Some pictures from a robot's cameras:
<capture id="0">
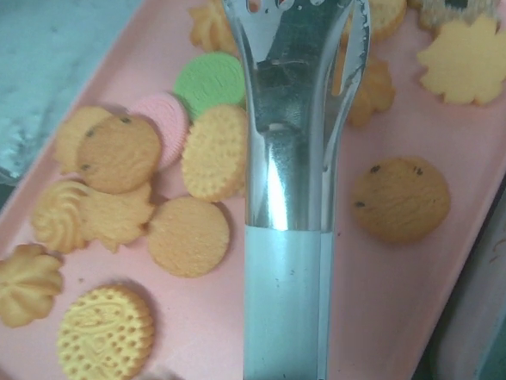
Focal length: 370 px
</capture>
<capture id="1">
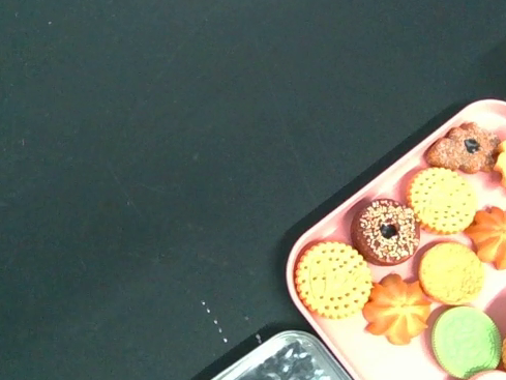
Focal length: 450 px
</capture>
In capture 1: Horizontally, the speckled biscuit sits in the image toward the right.
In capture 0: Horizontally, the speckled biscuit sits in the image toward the right.
